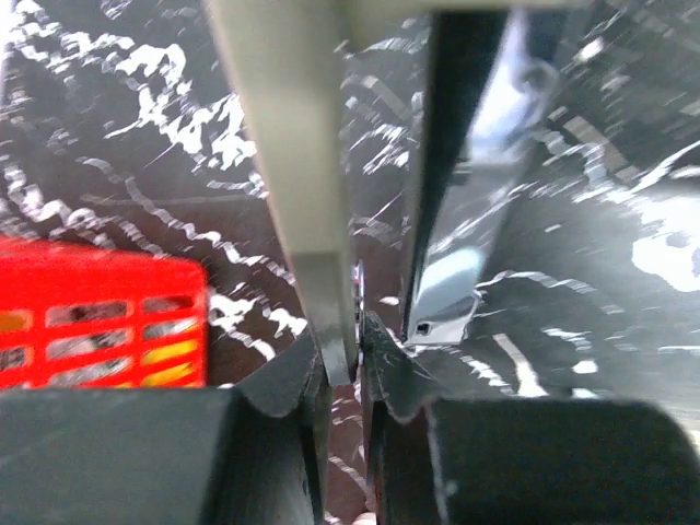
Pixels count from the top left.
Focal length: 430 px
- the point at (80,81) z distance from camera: 330 mm
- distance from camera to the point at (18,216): 382 mm
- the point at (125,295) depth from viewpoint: 214 mm
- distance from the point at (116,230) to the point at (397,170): 229 mm
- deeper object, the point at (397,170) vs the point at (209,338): the point at (209,338)
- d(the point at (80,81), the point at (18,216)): 144 mm
